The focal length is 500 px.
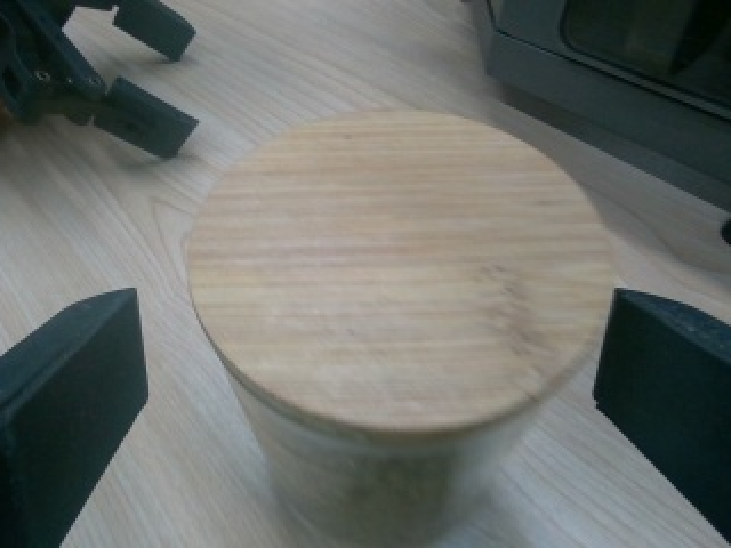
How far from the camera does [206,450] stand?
16.4 cm

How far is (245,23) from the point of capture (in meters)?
0.343

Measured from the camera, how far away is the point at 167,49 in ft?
1.000

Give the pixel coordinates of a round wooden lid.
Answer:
[403,263]

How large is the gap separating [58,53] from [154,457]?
0.578ft

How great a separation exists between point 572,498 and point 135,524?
0.447 ft

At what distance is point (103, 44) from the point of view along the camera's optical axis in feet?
1.077

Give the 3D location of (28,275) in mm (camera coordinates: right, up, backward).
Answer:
(-148, -1, -206)

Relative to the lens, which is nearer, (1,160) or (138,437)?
(138,437)

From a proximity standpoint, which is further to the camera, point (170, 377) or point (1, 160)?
point (1, 160)

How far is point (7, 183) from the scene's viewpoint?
0.793ft

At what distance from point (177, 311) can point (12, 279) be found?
78 millimetres

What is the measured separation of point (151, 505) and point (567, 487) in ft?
0.433

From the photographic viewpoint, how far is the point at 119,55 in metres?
0.319

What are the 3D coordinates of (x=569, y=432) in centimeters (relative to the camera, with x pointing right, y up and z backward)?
(6.8, -5.3, -17.2)

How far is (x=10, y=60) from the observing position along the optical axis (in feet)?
0.658

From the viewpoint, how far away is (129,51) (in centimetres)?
32.3

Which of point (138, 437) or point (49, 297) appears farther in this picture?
point (49, 297)
